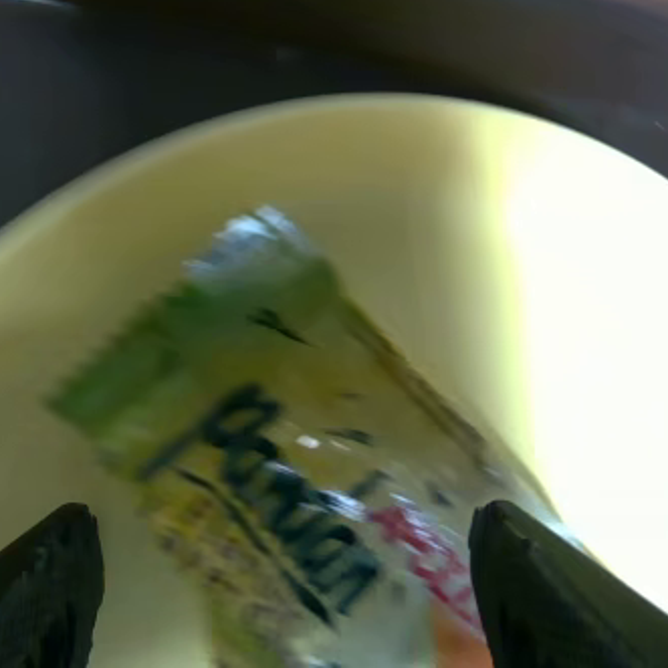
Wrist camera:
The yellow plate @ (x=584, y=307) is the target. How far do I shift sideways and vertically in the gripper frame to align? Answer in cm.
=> Go 5.5 centimeters right and 2.0 centimeters up.
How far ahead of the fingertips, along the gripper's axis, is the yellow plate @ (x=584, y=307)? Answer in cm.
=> Approximately 3.5 centimeters.
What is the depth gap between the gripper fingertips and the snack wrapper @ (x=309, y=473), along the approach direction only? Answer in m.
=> 0.010 meters along the approach axis.
